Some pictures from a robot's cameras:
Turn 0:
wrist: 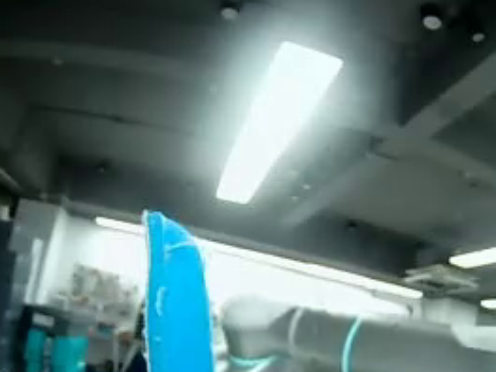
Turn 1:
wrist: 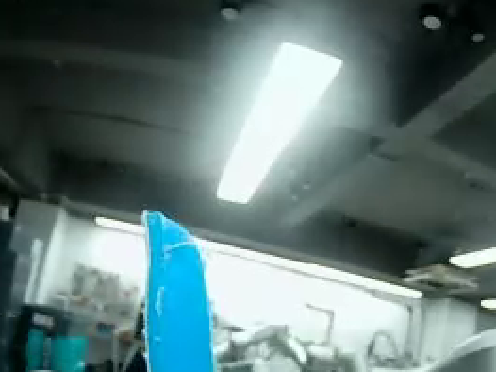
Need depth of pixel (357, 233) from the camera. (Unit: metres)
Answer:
4.55m
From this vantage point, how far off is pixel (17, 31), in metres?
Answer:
2.28m
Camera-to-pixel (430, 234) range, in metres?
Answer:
3.98m
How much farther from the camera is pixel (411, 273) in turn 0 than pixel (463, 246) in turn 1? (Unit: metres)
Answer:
0.59m
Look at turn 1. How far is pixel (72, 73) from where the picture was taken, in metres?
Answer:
2.73m
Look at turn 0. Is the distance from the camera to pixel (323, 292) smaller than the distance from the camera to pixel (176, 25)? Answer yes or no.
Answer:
no
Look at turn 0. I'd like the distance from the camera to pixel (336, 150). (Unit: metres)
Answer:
3.12m
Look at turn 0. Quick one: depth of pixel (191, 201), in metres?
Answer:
4.41m
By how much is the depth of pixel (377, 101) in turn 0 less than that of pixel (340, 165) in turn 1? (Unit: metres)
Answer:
0.63m
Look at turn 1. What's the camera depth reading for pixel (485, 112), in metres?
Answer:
2.25m
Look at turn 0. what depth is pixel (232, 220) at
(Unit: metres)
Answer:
4.41m
